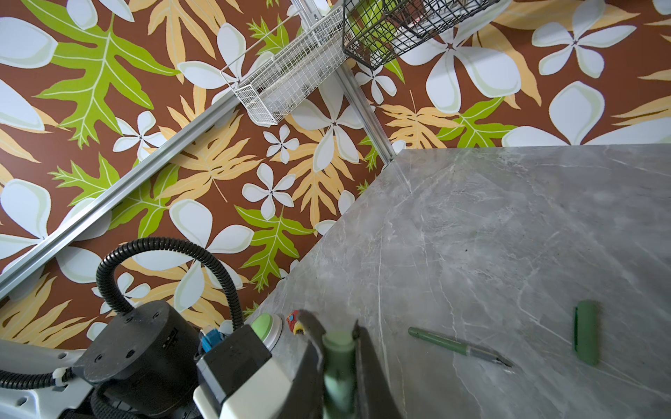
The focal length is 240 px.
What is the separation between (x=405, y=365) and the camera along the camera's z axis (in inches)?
12.62

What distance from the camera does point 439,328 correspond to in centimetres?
32.7

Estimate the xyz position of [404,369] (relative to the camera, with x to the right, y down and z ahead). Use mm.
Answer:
(94, 203, 318)

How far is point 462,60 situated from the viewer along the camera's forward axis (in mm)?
438

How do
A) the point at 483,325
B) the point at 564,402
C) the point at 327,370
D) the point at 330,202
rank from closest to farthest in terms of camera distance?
1. the point at 327,370
2. the point at 564,402
3. the point at 483,325
4. the point at 330,202

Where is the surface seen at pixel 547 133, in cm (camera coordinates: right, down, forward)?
(37.6, -12.4, 41.8)

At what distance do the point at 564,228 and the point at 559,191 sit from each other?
0.070 meters

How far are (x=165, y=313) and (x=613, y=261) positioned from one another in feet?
1.476

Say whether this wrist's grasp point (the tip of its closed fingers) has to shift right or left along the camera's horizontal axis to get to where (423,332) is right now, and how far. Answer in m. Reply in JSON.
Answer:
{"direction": "right", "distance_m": 0.124}

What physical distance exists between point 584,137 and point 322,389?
1.763 ft

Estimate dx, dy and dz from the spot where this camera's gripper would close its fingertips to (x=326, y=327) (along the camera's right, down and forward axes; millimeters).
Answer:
(-14, 161, 352)

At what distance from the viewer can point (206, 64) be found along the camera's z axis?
545mm

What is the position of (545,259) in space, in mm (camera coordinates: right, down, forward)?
(273, 62, 306)

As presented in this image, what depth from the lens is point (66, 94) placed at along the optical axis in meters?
0.449

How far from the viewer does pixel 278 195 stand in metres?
0.676

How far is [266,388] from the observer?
11.9cm

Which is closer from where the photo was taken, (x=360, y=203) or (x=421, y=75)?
(x=421, y=75)

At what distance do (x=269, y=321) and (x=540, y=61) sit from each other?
650mm

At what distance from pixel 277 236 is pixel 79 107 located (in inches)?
18.99

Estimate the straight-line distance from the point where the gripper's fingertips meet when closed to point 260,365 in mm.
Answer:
58

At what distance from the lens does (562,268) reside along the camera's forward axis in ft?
0.947

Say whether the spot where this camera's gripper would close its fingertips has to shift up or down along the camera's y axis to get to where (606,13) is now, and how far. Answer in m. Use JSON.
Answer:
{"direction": "up", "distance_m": 0.268}

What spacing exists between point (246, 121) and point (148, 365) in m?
0.551

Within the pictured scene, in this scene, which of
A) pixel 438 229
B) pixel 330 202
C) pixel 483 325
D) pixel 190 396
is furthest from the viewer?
pixel 330 202

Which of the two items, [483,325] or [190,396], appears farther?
[483,325]

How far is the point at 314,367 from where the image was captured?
72mm

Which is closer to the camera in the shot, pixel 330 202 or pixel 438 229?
pixel 438 229
